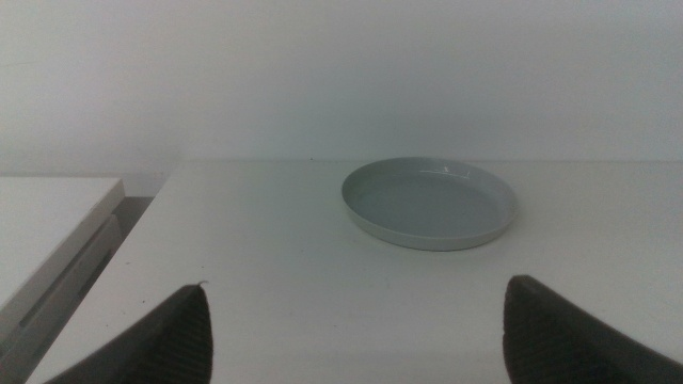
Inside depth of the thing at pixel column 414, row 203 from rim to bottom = 17mm
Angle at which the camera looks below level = 27 deg
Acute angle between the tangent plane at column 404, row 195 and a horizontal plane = 1 deg
